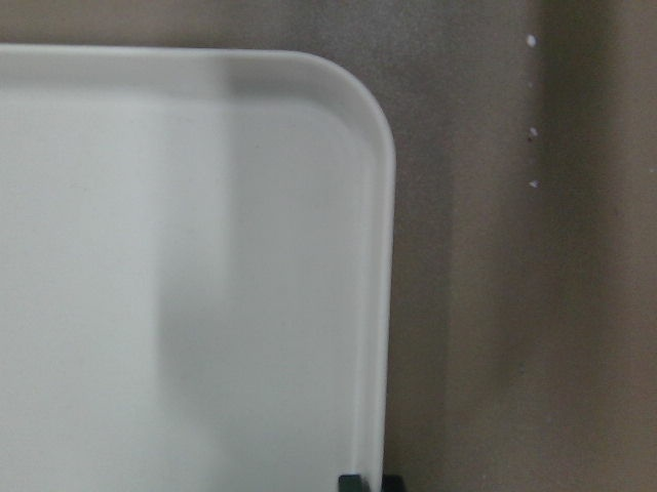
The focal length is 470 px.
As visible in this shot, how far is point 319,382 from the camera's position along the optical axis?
0.158 meters

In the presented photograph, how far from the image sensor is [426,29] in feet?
0.518

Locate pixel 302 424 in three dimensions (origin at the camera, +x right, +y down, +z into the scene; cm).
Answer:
(-0.9, 6.0, 15.8)

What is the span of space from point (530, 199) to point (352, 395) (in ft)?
0.286

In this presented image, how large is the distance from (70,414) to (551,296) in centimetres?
16.5

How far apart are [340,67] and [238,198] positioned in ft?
0.177

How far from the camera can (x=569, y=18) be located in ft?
0.509

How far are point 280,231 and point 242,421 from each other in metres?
0.065

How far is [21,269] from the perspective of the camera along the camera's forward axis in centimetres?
16.1

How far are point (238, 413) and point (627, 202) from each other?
0.477 feet

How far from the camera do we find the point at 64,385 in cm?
16.0

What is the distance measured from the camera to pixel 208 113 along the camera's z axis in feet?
0.521

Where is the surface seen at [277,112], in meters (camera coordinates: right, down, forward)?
(-0.017, -0.044, 0.158)

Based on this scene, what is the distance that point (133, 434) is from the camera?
160 mm

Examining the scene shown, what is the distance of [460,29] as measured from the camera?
157mm

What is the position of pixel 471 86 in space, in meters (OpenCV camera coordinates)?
(0.047, -0.052, 0.157)

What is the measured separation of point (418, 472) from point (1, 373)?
0.473 ft

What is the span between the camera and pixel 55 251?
161 mm
